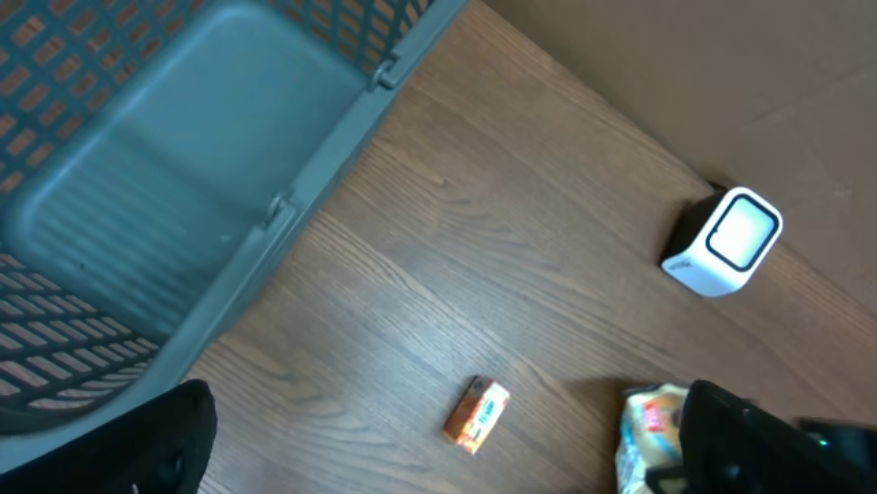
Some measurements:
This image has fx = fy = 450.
Before I go further, how long is the package at <483, 404>, in inches? Roughly is fine.
Roughly 3 in at its longest.
is the package at <483, 404> thinner than 3 in across
True or false?
true
